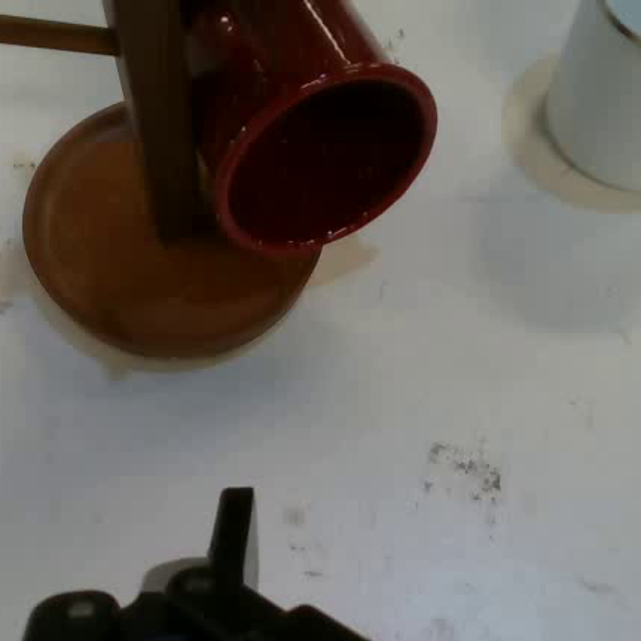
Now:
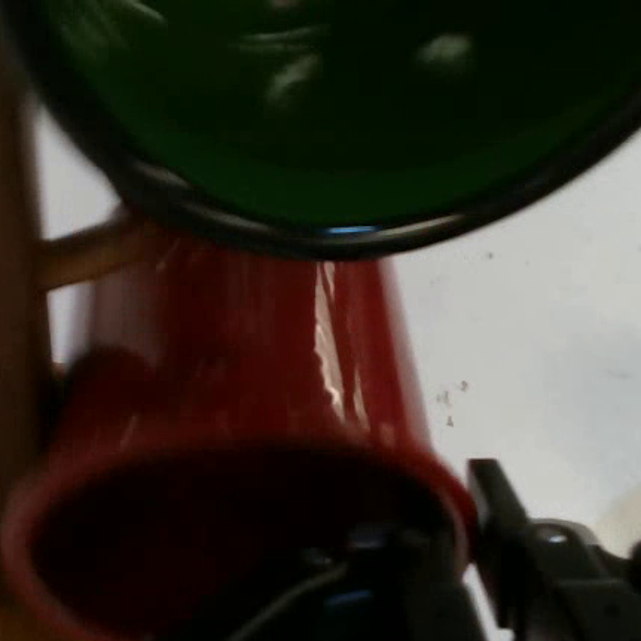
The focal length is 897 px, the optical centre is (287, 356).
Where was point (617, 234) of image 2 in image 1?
out of view
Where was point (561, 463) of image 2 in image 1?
[475, 67]
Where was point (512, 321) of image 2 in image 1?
out of view
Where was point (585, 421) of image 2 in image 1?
[487, 34]
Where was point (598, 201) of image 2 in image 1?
out of view
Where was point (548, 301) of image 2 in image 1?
out of view
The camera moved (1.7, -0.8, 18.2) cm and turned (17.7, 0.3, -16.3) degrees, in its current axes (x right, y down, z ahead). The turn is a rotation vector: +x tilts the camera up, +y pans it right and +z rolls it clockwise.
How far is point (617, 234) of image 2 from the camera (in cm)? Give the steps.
Match in image 1: out of view, so can't triangulate
Estimated depth ~ 43.7 cm
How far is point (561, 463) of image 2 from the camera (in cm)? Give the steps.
Match in image 1: (475, 67)
Lens distortion: small
With the camera's turn undone = (475, 67) rotated by (-17.7, -0.3, 16.3) degrees = (495, 410)
Shift in x = 495 - 561 = -66 px
Pixels from centre = 495 - 287 = 208 px
Depth = (focal length * move right - pixels from centre * move ahead) / shift = (897 * 1.7 - 208 * 18.2) / (-66) = (1524.9 - 3785.6) / (-66) = -2260.7 / (-66) = 34.3 cm
